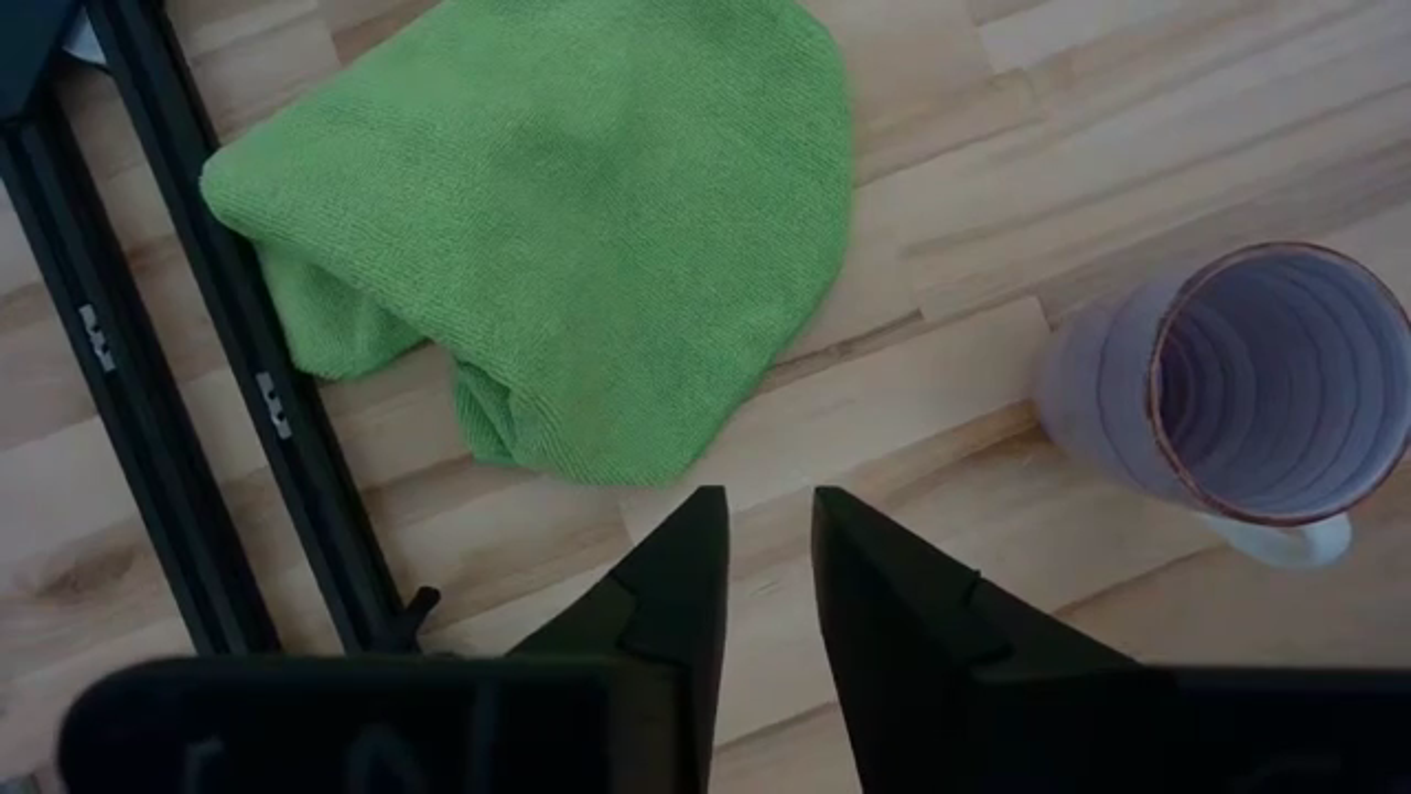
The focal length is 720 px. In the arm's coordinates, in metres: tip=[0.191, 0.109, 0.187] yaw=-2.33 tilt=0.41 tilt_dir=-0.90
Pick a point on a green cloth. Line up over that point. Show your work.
Green cloth: at (545, 197)
Spot straight below the gripper: (708, 474)
Gap right in the picture ≈ -0.064 m
Gap up in the picture ≈ 0.108 m
Picture right, in the arm's axes = (cos(yaw), sin(yaw)) = (cos(-2.33), sin(-2.33)) = (-0.688, -0.725)
Picture up, in the arm's axes = (-sin(yaw), cos(yaw)) = (0.725, -0.688)
Move = gap right × picture right + gap up × picture up = -0.064 × (-0.688, -0.725) + 0.108 × (0.725, -0.688) = (0.122, -0.028) m
Target = tip + move = (0.191, 0.109) + (0.122, -0.028) = (0.313, 0.081) m
Distance to move = √(0.122² + (-0.028)²) = 0.125 m
Lined up before the move (within 0.02 m)? 0.125 ≥ 0.02, so no
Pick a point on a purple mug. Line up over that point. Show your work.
Purple mug: at (1226, 373)
Spot straight below the gripper: (708, 474)
Gap right in the picture ≈ 0.199 m
Gap up in the picture ≈ 0.040 m
Picture right, in the arm's axes = (cos(yaw), sin(yaw)) = (cos(-2.33), sin(-2.33)) = (-0.688, -0.725)
Picture up, in the arm's axes = (-sin(yaw), cos(yaw)) = (0.725, -0.688)
Move = gap right × picture right + gap up × picture up = 0.199 × (-0.688, -0.725) + 0.040 × (0.725, -0.688) = (-0.108, -0.172) m
Target = tip + move = (0.191, 0.109) + (-0.108, -0.172) = (0.083, -0.063) m
Distance to move = √((-0.108)² + (-0.172)²) = 0.203 m
Lined up before the move (within 0.02 m)? 0.203 ≥ 0.02, so no
